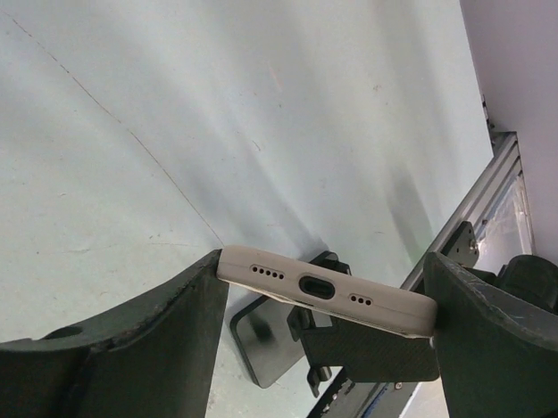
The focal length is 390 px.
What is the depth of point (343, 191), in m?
0.361
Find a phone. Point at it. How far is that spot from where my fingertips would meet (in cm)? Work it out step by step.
Where the fingertips would meet: at (330, 260), depth ≈ 14.9 cm
Phone: at (393, 309), depth ≈ 11.4 cm
Forward = object depth - fingertip depth = 11.4 - 14.9 = -3.5 cm
Right of the fingertips ≈ 1.9 cm
Down from the fingertips ≈ 1.1 cm
Distance = √(forward² + right² + down²) = √((-3.5)² + 1.9² + 1.1²) = 4.1 cm
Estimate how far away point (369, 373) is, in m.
0.260
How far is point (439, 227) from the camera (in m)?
0.498
